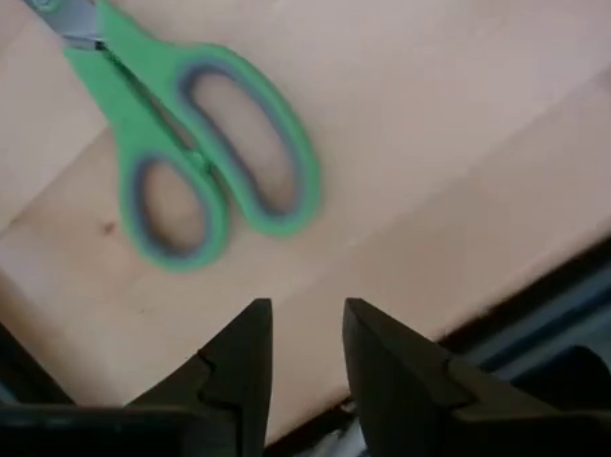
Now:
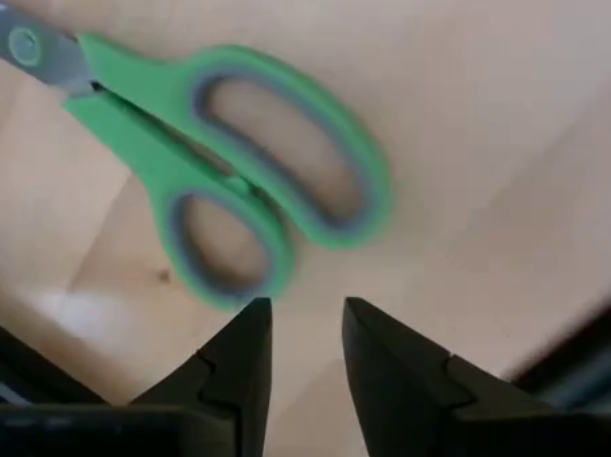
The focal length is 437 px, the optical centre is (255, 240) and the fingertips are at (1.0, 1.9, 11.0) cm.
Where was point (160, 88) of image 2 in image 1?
[157, 64]
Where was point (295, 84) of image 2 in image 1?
[264, 89]
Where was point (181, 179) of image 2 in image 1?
[151, 142]
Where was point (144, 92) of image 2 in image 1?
[142, 63]
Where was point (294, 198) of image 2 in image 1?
[242, 183]
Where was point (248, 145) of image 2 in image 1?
[214, 130]
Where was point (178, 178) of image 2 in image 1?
[149, 140]
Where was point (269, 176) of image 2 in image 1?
[226, 160]
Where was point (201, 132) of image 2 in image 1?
[180, 109]
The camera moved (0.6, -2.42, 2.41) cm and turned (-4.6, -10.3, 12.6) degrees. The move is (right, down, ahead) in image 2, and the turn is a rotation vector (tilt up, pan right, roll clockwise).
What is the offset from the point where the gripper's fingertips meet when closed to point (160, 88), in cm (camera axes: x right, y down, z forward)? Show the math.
Same point in image 1: (157, 64)
Lens distortion: small
Corrected for the turn = (157, 64) rotated by (4.6, 10.3, -12.6) degrees = (195, 46)
Parallax in y = 46 - 88 = -42 px
Pixels from centre = 46 - 240 = -194 px
Depth = (focal length · move down - pixels from centre · move ahead) / parallax = (437 · (-2.42) - (-194) · 2.41) / (-42) = (-1057.54 - (-467.54)) / (-42) = -590 / (-42) = 14.0 cm
Right of the camera = (x - centre x) · depth / focal length = (160 - 255) · 14.0 / 437 = -3.0 cm
Down from the camera = (y - centre y) · depth / focal length = (88 - 240) · 14.0 / 437 = -4.9 cm
From the fingertips = (right, down, depth) - fingertips = (-3.0, -4.9, 14.0) - (1.0, 1.9, 11.0) = (-4.0, -6.8, 3.0) cm
Would closing now pinch that exact spot? no
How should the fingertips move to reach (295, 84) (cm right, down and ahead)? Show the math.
Same point in image 1: (264, 89)
Lens distortion: small
Corrected for the turn = (264, 89) rotated by (4.6, 10.3, -12.6) degrees = (306, 39)
Parallax in y = 39 - 84 = -45 px
Pixels from centre = 39 - 240 = -201 px
Depth = (focal length · move down - pixels from centre · move ahead) / parallax = (437 · (-2.42) - (-201) · 2.41) / (-45) = (-1057.54 - (-484.41)) / (-45) = -573.13 / (-45) = 12.7 cm
Right of the camera = (x - centre x) · depth / focal length = (295 - 255) · 12.7 / 437 = 1.2 cm
Down from the camera = (y - centre y) · depth / focal length = (84 - 240) · 12.7 / 437 = -4.5 cm
From the fingertips = (right, down, depth) - fingertips = (1.2, -4.5, 12.7) - (1.0, 1.9, 11.0) = (0.2, -6.4, 1.7) cm
Would closing now pinch that exact spot? no
